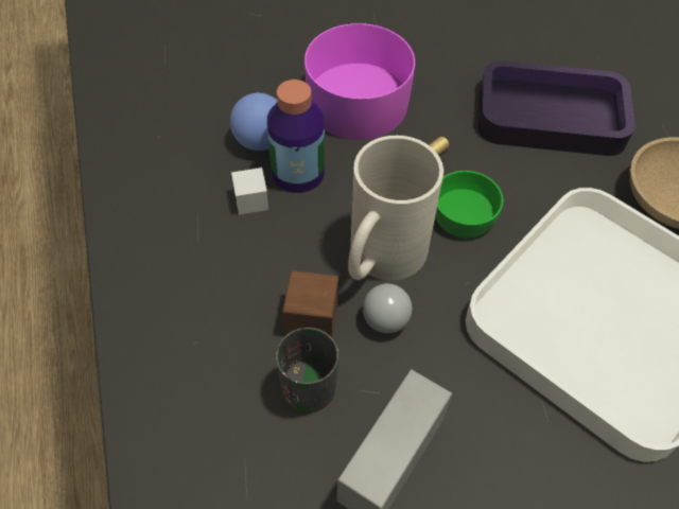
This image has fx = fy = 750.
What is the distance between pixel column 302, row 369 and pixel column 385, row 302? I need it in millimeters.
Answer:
88
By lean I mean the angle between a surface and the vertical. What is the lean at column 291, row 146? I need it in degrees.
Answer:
0
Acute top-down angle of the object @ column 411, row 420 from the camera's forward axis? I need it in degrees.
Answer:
32
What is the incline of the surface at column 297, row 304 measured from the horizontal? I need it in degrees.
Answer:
0
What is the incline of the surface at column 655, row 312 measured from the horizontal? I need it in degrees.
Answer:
0
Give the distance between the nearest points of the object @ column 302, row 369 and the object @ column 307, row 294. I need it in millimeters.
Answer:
22
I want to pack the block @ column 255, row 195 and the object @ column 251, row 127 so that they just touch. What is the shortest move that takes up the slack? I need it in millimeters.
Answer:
32
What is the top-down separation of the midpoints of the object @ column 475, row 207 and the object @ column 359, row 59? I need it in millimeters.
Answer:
180
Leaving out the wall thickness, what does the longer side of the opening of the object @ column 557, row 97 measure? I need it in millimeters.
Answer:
136
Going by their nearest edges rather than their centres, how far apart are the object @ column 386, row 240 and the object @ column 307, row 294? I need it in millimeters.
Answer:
10
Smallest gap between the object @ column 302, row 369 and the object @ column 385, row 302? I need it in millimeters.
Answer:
48
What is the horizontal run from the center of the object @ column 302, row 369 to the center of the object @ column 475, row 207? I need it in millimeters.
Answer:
232
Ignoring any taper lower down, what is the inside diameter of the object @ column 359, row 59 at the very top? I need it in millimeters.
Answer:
109
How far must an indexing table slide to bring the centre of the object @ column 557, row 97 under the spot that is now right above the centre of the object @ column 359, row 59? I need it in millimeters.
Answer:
206
